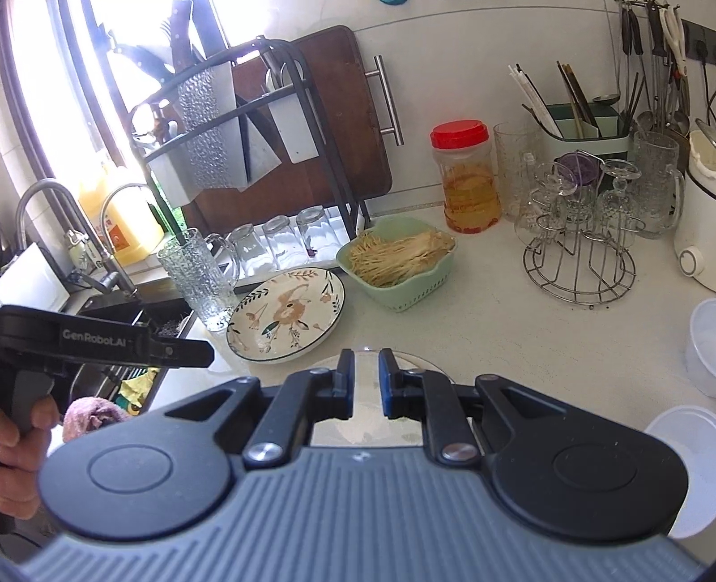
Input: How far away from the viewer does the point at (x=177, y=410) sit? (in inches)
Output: 2.6 in.
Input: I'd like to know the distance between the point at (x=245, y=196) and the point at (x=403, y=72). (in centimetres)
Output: 34.5 cm.
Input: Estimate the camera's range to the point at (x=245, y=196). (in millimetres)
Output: 551 mm.
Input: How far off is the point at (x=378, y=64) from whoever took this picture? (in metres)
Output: 0.438 m.
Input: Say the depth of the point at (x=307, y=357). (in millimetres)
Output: 407 mm.
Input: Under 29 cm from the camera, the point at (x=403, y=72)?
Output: No.
